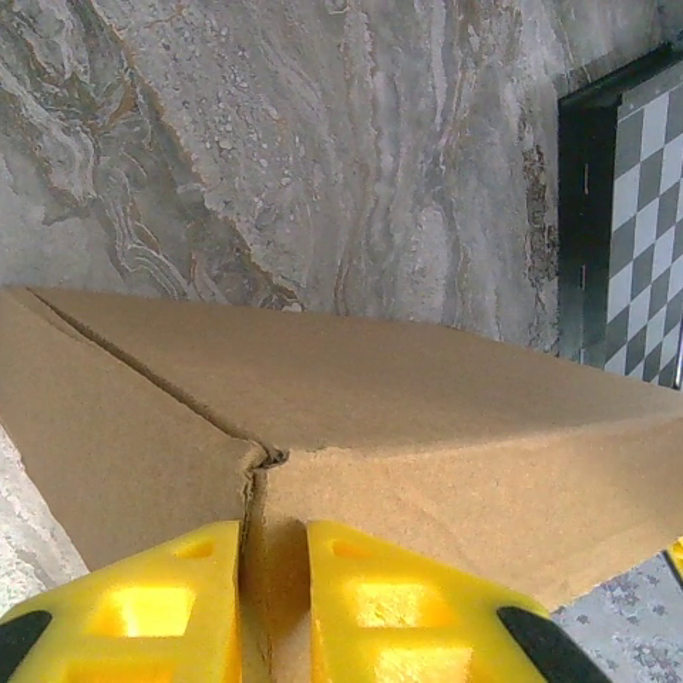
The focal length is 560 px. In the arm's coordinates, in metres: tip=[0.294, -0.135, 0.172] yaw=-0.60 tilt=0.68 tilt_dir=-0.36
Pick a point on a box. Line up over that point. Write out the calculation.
Box: at (396, 413)
Spot straight below the gripper: (205, 500)
Gap right in the image ≈ 0.051 m
Gap up in the image ≈ 0.006 m
Image right, in the arm's axes = (cos(yaw), sin(yaw)) = (cos(-0.60), sin(-0.60)) = (0.825, -0.565)
Image up, in the arm's axes = (-sin(yaw), cos(yaw)) = (0.565, 0.825)
Move = gap right × image right + gap up × image up = 0.051 × (0.825, -0.565) + 0.006 × (0.565, 0.825) = (0.045, -0.024) m
New position = tip + move = (0.294, -0.135) + (0.045, -0.024) = (0.339, -0.159) m
Distance to move = √(0.045² + (-0.024)²) = 0.051 m
Lined up before moving (within 0.02 m)? 0.051 ≥ 0.02, so no
